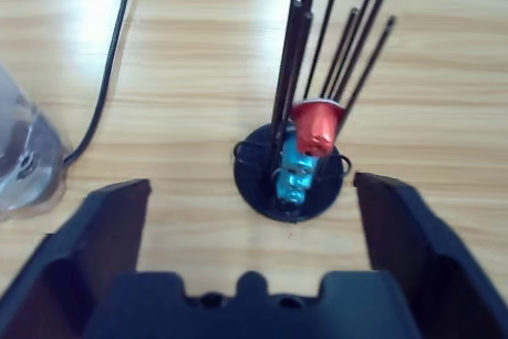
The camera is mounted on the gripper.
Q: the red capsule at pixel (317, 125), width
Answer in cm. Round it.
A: 3 cm
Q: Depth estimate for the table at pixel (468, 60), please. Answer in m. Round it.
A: 0.40 m
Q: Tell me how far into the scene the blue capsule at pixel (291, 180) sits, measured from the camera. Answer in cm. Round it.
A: 26 cm
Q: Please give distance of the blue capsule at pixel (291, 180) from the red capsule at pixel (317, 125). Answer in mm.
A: 70 mm
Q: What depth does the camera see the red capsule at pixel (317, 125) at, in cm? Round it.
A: 19 cm
